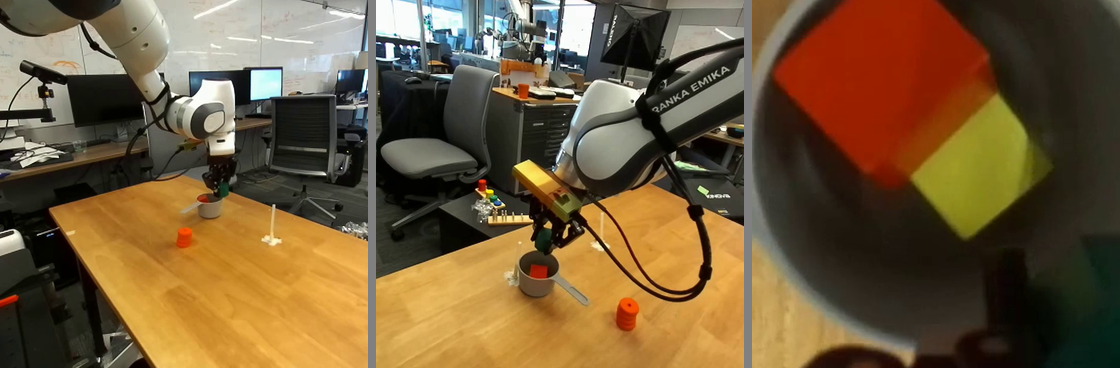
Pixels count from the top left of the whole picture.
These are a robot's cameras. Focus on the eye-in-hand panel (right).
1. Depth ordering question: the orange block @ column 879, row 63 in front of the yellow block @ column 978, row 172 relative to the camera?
Yes
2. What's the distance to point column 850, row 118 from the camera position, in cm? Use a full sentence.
In this image, the depth of point column 850, row 118 is roughly 16.5 centimeters.
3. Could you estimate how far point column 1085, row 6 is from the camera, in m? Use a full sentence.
In this image, the depth of point column 1085, row 6 is roughly 0.180 meters.
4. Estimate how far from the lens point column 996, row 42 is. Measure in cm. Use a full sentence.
The distance between the lens and point column 996, row 42 is 22.6 centimeters.
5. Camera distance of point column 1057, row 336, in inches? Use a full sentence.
The camera sees point column 1057, row 336 at a depth of 5.4 inches.
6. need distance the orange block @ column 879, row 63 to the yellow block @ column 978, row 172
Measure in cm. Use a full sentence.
From the orange block @ column 879, row 63 to the yellow block @ column 978, row 172 it is 4.7 centimeters.
